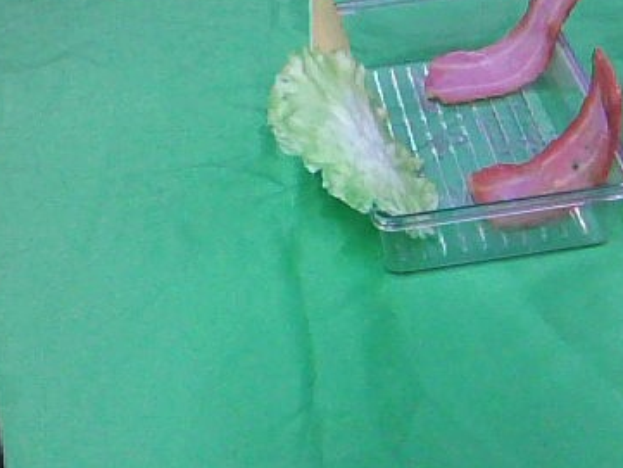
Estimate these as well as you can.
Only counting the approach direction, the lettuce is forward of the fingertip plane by 32.4 cm.
